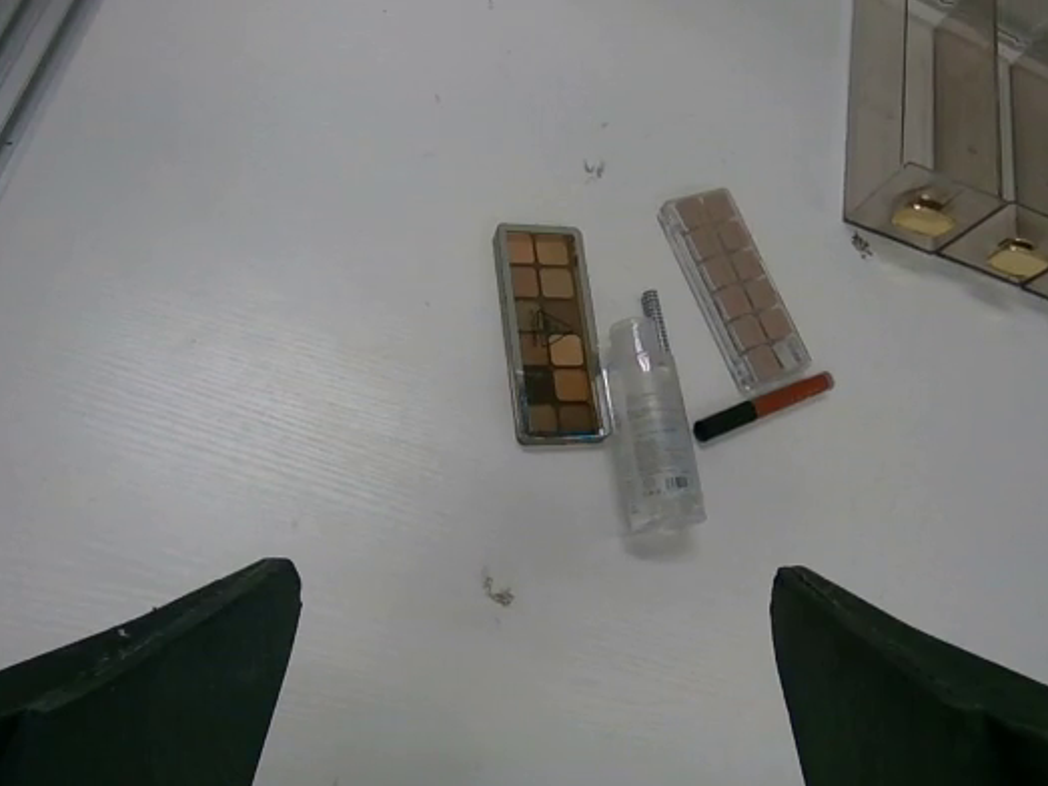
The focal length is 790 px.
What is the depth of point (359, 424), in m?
0.400
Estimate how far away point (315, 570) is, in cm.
37.5
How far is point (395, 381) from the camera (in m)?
0.411
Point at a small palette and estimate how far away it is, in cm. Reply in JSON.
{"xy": [708, 233], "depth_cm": 48.7}
